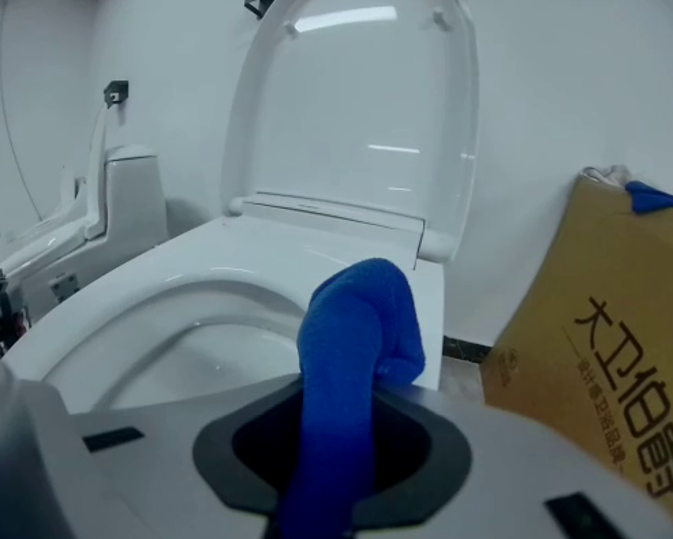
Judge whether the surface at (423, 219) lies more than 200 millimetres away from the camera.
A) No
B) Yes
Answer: B) Yes
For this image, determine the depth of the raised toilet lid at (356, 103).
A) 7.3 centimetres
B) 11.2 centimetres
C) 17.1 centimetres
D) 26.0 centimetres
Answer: D) 26.0 centimetres
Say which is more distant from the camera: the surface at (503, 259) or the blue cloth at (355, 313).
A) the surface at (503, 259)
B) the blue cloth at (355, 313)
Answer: A) the surface at (503, 259)
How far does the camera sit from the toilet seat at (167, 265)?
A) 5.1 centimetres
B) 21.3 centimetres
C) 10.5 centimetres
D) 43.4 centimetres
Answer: B) 21.3 centimetres
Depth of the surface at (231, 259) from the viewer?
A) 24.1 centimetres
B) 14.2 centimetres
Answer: A) 24.1 centimetres
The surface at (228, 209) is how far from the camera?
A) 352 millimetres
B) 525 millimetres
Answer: A) 352 millimetres
